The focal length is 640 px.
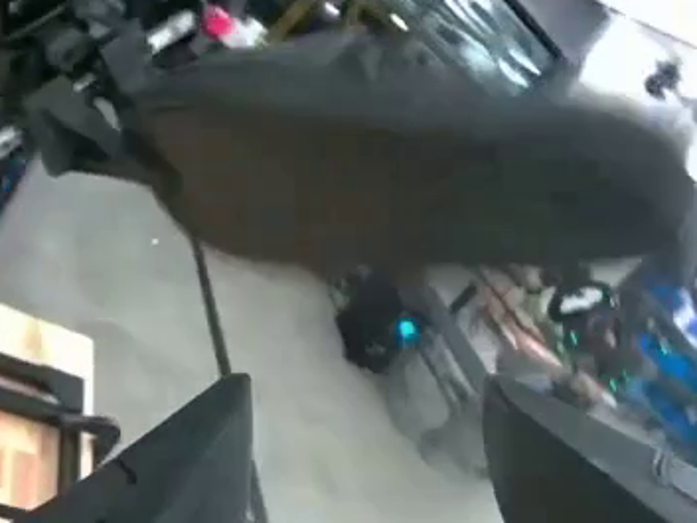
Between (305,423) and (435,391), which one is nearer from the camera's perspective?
(305,423)

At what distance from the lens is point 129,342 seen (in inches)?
97.58

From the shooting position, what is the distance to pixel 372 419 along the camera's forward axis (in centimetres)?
337.3

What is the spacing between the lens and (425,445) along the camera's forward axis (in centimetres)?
354.1

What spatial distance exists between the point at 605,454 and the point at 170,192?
27.0 cm

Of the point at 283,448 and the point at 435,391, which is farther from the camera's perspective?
the point at 435,391

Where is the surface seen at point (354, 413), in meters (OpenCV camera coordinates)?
(0.028, 0.788, 3.310)

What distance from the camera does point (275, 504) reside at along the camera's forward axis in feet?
7.64

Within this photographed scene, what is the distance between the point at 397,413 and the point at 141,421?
5.946 feet

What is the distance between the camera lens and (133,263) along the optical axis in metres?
2.95

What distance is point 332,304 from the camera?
423.5cm

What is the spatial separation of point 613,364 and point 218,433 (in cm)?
403.0

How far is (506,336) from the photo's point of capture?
3.42 m

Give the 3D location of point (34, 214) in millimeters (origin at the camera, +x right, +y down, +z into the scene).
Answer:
(-1351, -203, 2718)

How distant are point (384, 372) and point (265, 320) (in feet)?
2.84

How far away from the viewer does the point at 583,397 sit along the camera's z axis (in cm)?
355.2
